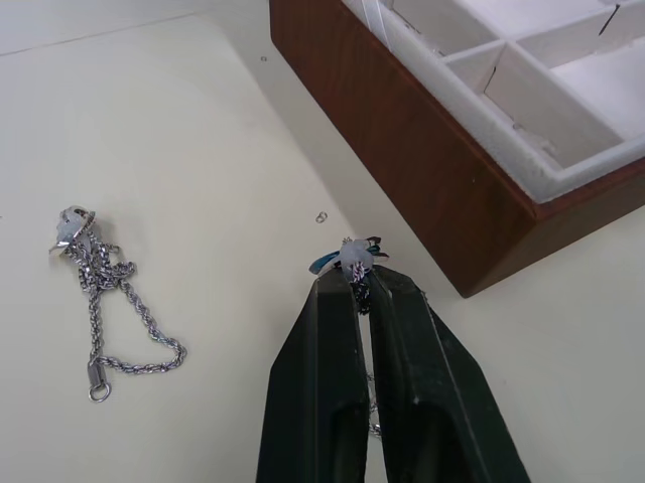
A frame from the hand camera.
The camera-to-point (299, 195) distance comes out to 16.3 cm.
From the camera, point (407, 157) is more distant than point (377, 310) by 5.9 cm.
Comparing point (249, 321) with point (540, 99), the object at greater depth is point (540, 99).
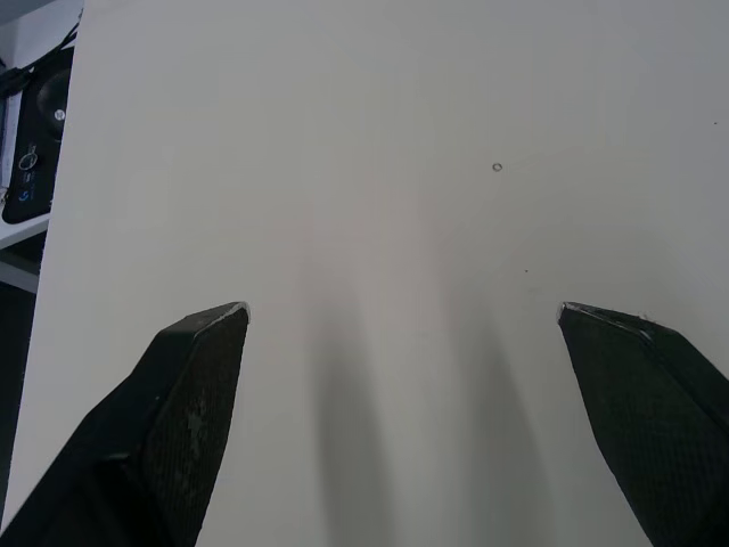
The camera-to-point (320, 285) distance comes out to 16.5 cm.
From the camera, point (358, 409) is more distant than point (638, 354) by 7.3 cm.
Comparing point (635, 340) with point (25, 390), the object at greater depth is point (25, 390).
